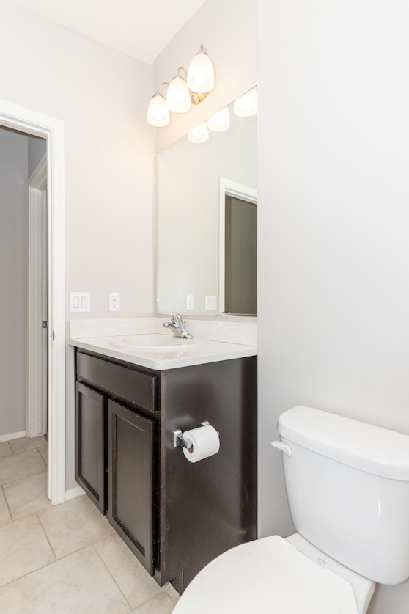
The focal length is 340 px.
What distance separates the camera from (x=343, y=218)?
1.10 meters

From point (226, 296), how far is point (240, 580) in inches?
42.5

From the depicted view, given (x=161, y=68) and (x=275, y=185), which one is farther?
(x=161, y=68)

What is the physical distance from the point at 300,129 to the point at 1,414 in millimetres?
2634

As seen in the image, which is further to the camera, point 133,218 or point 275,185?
point 133,218

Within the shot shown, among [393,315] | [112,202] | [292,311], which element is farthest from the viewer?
[112,202]

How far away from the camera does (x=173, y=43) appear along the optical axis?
191 centimetres

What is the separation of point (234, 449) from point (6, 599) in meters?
0.95

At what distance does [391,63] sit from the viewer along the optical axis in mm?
987

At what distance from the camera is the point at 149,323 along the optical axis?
6.77ft

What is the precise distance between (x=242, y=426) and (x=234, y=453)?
0.11 metres

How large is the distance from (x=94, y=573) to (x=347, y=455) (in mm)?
1104

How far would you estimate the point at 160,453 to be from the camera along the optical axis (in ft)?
3.56

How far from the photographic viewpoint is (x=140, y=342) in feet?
5.44

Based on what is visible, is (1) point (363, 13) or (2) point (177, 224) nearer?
(1) point (363, 13)

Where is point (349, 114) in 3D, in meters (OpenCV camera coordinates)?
(0.45, -0.60, 1.08)

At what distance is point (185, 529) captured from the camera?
1.13 meters

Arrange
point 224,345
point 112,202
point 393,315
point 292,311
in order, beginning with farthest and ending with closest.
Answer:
point 112,202, point 224,345, point 292,311, point 393,315

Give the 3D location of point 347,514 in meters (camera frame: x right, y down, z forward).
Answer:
(0.37, 0.54, 0.88)

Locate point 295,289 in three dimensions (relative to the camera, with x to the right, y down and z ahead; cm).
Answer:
(33, -6, 124)

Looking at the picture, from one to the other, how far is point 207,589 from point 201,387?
56 cm

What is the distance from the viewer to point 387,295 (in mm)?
992

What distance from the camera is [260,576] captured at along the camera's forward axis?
820mm
